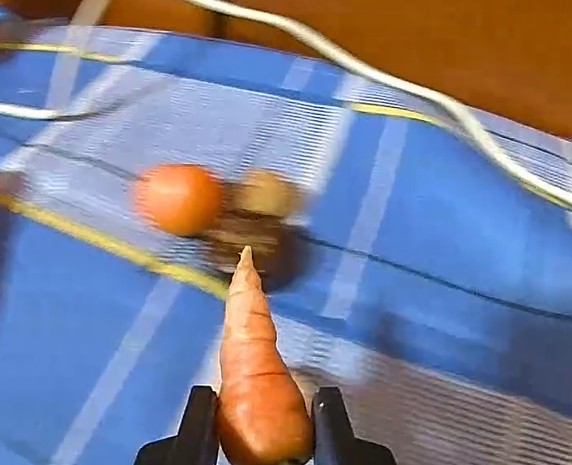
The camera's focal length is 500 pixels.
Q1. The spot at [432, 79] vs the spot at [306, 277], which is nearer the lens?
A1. the spot at [306, 277]

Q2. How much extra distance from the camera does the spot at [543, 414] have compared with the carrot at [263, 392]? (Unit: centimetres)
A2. 7.9 cm

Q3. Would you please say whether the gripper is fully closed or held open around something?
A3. Held open around a carrot

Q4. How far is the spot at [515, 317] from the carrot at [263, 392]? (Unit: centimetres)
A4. 16.3 cm

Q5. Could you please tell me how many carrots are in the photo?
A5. There is one carrot.

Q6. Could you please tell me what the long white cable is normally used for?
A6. Carrying power or signals

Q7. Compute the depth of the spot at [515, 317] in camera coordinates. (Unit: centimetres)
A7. 22.6 cm

